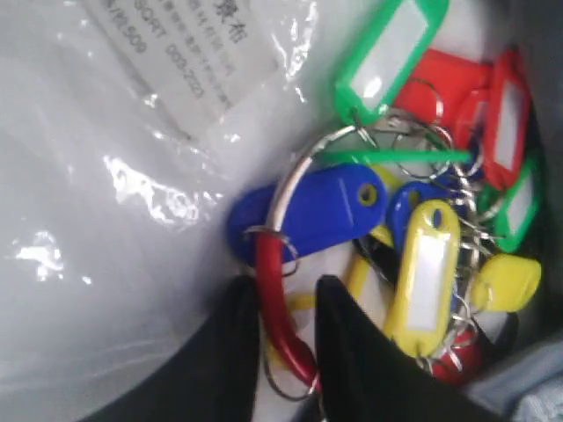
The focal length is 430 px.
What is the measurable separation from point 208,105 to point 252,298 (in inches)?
1.83

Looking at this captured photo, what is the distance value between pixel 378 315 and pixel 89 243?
8.4cm

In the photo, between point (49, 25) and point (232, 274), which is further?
point (232, 274)

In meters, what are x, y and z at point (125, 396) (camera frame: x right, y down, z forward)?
(-0.023, 0.031, 0.066)

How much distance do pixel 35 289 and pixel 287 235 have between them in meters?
0.055

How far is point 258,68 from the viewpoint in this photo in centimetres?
10.6

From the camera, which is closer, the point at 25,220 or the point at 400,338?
the point at 25,220

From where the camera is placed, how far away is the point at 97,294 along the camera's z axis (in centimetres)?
9.5

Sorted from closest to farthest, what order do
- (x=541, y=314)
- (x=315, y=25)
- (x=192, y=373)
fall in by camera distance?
(x=192, y=373)
(x=315, y=25)
(x=541, y=314)

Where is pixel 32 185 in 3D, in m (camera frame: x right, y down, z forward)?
(-0.049, -0.001, 0.087)

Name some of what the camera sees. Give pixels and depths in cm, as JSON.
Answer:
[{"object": "red tag", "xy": [280, 316], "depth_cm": 10.4}]

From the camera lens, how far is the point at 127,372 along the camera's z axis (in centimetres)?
10.2

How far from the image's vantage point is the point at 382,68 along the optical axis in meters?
0.113

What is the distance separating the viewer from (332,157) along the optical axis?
4.57 inches

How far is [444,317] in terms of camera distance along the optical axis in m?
0.130

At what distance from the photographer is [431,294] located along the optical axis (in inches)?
4.99

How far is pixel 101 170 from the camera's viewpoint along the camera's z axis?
0.304 feet

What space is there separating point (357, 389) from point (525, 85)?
114 millimetres
